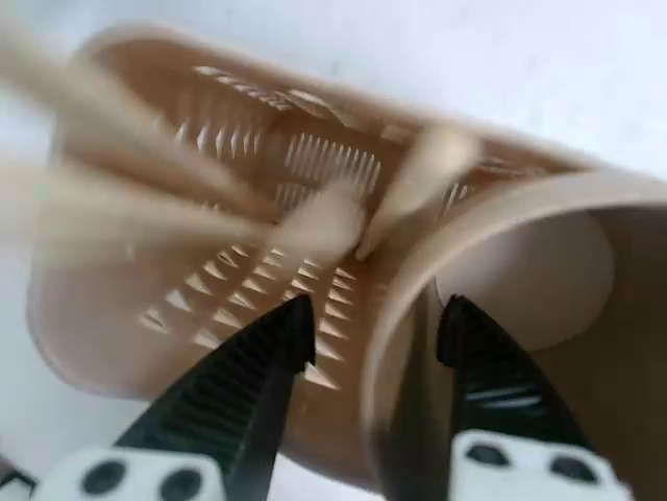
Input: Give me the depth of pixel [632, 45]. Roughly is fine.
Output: 10 inches
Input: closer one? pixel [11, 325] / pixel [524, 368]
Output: Pixel [524, 368]
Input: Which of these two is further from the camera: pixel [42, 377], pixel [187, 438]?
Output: Pixel [42, 377]
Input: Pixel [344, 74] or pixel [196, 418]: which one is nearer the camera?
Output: Pixel [196, 418]
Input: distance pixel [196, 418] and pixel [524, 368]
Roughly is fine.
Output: 3 inches
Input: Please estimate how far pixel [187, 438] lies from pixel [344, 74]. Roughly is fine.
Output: 8 inches
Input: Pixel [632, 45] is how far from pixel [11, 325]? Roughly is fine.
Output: 14 inches
